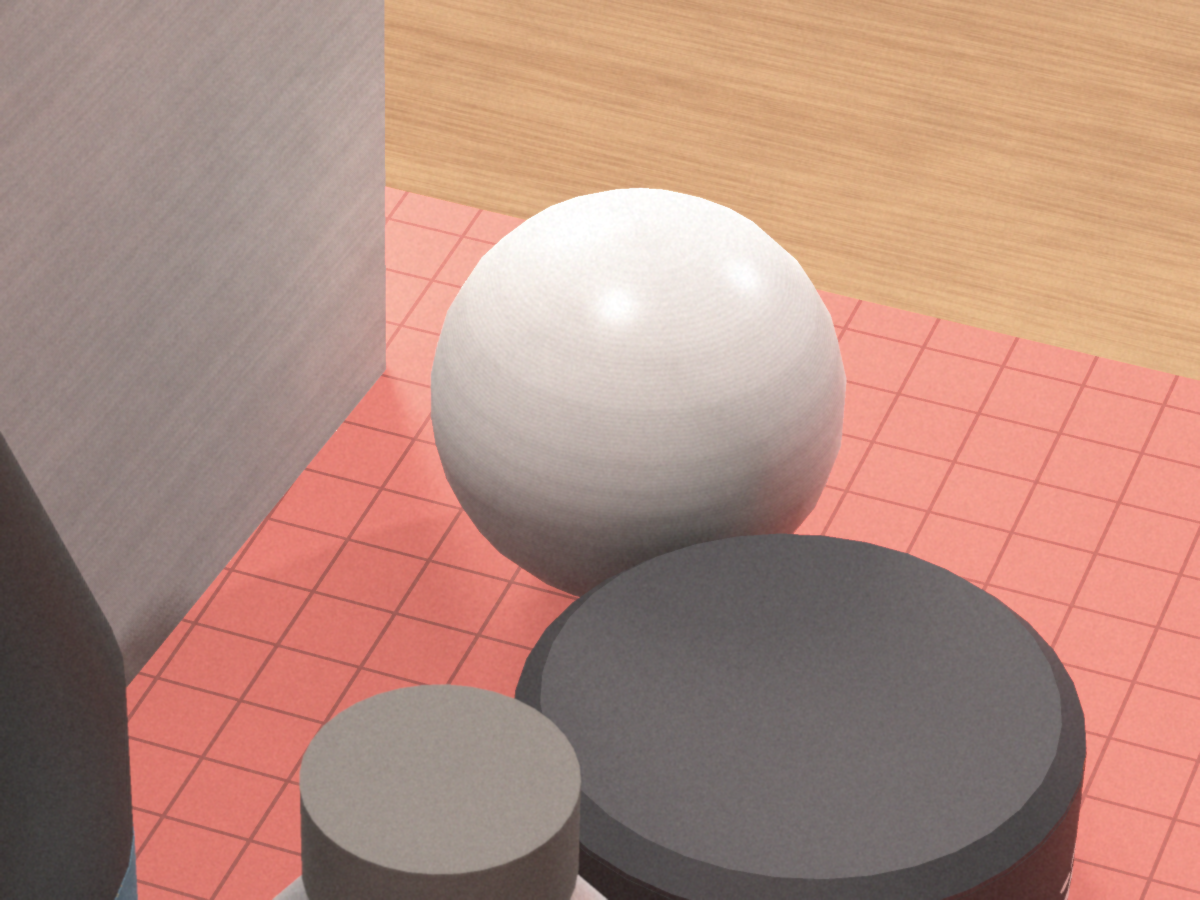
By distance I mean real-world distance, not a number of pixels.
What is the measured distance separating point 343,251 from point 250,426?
3.6 cm

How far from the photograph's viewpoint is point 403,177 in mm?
2205

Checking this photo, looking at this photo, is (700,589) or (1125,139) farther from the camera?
(1125,139)

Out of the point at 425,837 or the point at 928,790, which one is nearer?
the point at 425,837

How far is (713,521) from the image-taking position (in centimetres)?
71.6

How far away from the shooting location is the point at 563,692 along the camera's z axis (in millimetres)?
681

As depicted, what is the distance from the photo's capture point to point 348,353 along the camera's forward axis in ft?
2.563

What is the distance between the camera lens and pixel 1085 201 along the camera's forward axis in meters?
2.204

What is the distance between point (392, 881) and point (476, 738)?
0.022 meters

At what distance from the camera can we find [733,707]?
67.9 centimetres

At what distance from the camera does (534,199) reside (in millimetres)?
2194

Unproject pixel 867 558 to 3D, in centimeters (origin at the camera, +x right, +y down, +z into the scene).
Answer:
(4.1, 1.7, 70.7)

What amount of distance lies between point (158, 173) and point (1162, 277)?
4.933 feet

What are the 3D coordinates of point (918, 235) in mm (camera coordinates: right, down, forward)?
(150, -101, 2178)

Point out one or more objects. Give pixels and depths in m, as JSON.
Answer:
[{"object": "can", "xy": [812, 729], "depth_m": 0.676}]

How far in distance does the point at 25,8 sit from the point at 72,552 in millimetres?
100

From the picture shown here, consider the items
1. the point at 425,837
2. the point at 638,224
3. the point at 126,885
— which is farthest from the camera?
the point at 638,224

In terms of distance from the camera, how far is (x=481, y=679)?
73.6cm
